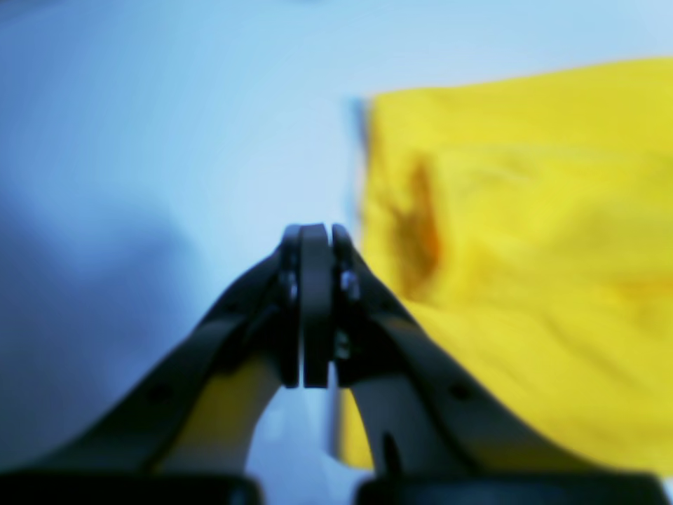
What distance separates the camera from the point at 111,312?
0.238 meters

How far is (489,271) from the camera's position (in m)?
0.210

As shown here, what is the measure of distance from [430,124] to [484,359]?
0.439ft

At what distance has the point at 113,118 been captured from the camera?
10.41 inches

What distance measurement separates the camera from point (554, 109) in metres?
0.217

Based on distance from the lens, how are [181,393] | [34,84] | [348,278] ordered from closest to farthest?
[181,393] → [348,278] → [34,84]

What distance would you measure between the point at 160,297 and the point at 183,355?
0.186 metres

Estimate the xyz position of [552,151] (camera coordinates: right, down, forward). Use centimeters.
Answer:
(11.6, -5.5, 21.4)

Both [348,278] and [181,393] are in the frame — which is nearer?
[181,393]

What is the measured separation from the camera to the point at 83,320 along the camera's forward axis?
24.1 centimetres

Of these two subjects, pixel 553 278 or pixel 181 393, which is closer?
pixel 181 393

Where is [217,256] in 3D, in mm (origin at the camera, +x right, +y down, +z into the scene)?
(-74, 2, 233)

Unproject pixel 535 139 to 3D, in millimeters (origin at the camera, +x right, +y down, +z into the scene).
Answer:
(108, -62, 216)

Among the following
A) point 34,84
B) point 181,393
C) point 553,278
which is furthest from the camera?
point 34,84

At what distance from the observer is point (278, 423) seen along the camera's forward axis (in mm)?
212

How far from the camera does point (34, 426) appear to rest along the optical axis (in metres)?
0.233

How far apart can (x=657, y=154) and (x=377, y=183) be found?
143mm

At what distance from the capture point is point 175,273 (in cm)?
23.6

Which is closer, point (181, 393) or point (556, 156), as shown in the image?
point (181, 393)

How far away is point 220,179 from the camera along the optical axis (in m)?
0.242

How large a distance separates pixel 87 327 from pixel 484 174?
263 millimetres

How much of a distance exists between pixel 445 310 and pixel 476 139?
98 millimetres

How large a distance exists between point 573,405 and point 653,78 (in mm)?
176
